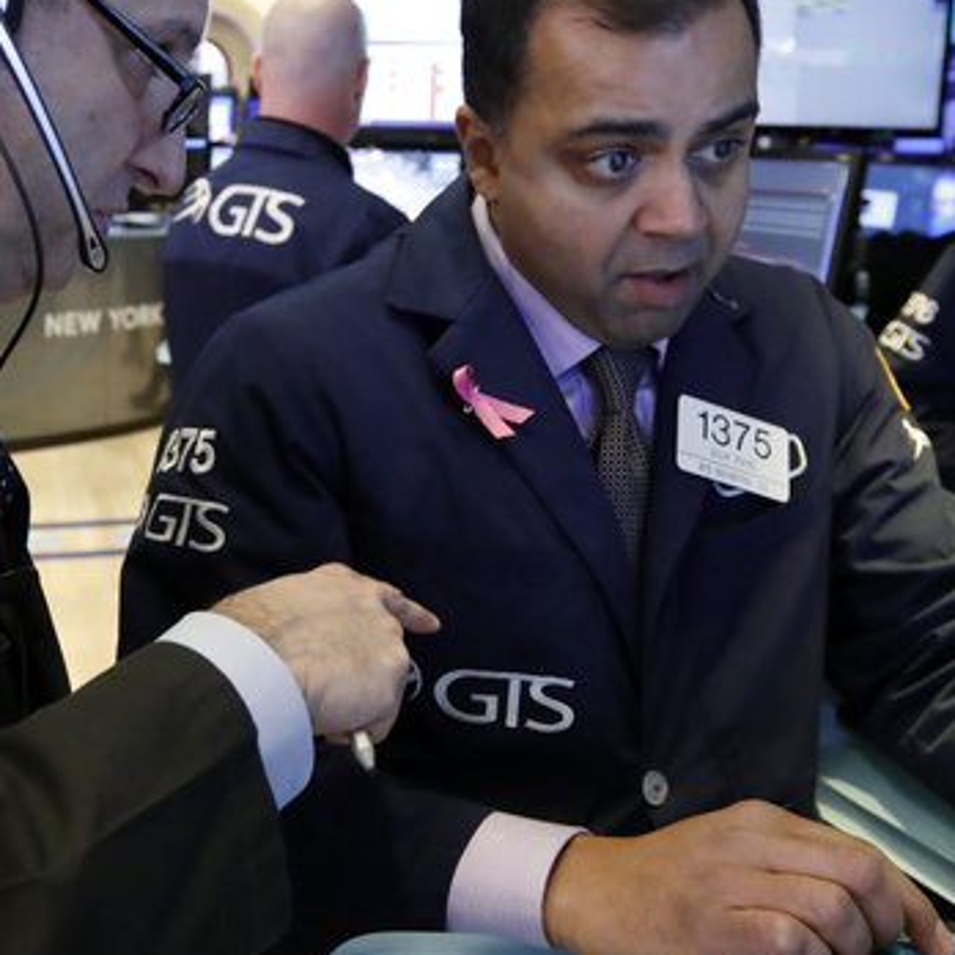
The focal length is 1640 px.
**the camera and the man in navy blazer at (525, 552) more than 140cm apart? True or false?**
false

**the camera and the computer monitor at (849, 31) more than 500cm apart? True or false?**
false

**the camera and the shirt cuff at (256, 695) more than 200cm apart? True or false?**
false

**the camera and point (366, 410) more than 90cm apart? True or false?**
true

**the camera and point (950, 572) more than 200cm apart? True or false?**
false

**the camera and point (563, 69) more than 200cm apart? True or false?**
false

